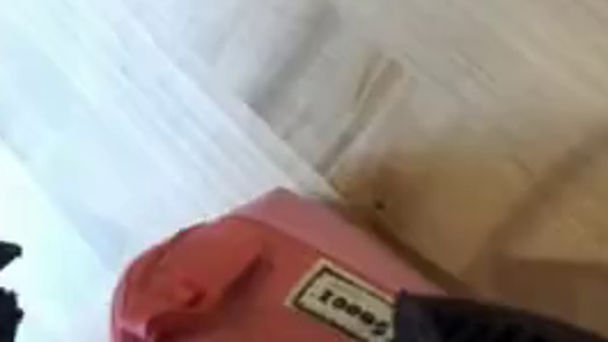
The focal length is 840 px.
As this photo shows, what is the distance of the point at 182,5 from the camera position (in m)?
0.322

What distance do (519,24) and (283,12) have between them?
0.265 feet

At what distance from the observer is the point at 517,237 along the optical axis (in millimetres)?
271

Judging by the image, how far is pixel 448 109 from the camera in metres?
0.280

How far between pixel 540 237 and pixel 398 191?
0.154ft

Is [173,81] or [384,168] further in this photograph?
[173,81]

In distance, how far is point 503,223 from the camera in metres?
0.272

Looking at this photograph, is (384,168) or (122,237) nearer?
(384,168)

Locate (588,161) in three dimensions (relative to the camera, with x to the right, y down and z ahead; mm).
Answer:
(83, -2, 263)

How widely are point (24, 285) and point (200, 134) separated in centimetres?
11.4

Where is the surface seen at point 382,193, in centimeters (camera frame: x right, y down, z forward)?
(2.6, 0.8, 28.9)

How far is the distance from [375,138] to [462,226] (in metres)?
0.041

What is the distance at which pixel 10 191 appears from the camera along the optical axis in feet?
1.185

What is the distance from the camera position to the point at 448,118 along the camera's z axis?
28.0 centimetres

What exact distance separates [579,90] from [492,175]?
0.115 ft

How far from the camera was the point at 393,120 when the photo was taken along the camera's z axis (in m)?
0.287

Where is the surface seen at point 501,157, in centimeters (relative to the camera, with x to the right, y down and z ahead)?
(6.1, -0.4, 27.3)

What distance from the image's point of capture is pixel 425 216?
0.927 feet

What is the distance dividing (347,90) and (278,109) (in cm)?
2.7

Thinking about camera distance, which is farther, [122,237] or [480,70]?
[122,237]

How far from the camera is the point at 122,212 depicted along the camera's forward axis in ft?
1.100
